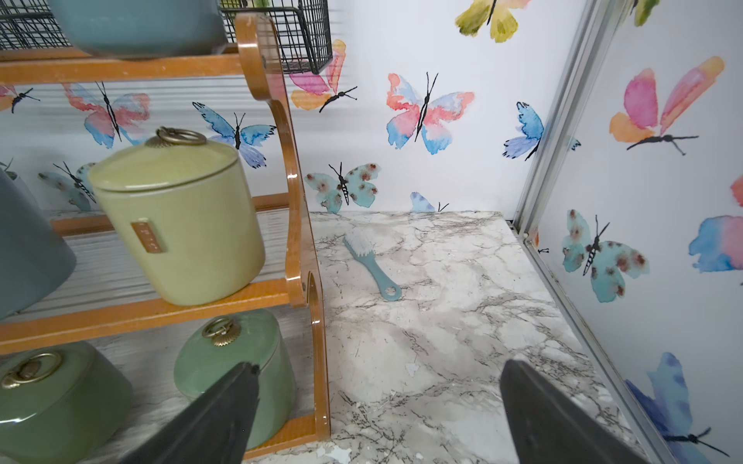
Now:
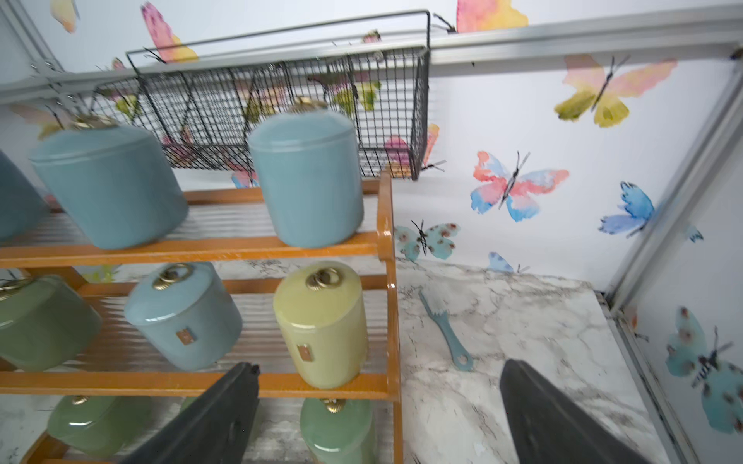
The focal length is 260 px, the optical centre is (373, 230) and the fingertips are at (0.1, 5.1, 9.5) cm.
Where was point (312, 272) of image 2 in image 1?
[158, 130]
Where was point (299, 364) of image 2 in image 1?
[144, 260]
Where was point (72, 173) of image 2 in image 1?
out of view
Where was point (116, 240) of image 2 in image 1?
out of view
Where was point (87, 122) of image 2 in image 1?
out of view
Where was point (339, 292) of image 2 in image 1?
[199, 150]
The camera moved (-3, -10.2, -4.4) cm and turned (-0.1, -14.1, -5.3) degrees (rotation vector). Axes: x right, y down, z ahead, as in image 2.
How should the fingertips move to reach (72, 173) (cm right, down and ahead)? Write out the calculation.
Match in image 1: out of view, so can't triangulate
Depth: about 17.8 cm
Right of the camera: about -20.7 cm
Down from the camera: about -3.7 cm
From the fingertips = (right, down, depth) - fingertips = (-20.7, -3.7, 17.8) - (0.1, 5.1, 9.5) = (-20.8, -8.8, 8.3) cm
Would the fingertips close on that exact spot? no
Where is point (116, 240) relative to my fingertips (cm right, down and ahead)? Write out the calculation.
Match in image 1: out of view, so can't triangulate
Depth: about 20.5 cm
Right of the camera = (x - centre x) * depth / focal length = (116 - 373) * 20.5 / 260 = -20.3 cm
Down from the camera = (y - centre y) * depth / focal length = (240 - 230) * 20.5 / 260 = 0.8 cm
From the fingertips = (right, down, depth) - fingertips = (-20.3, 0.8, 20.5) - (0.1, 5.1, 9.5) = (-20.4, -4.3, 11.0) cm
Would the fingertips close on that exact spot? no
